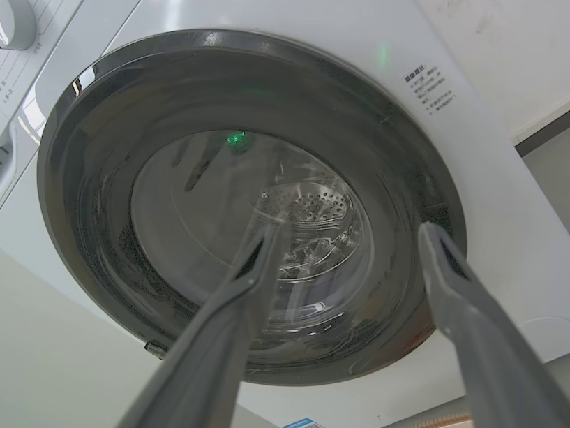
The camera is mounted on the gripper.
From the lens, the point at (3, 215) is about 52.2 cm away.
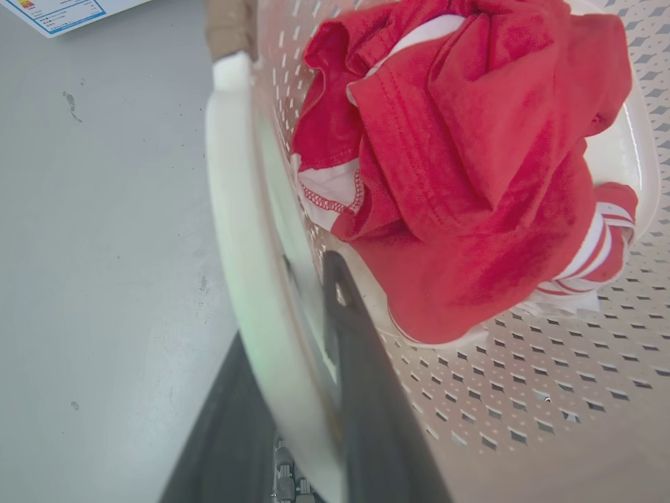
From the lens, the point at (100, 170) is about 44.2 cm away.
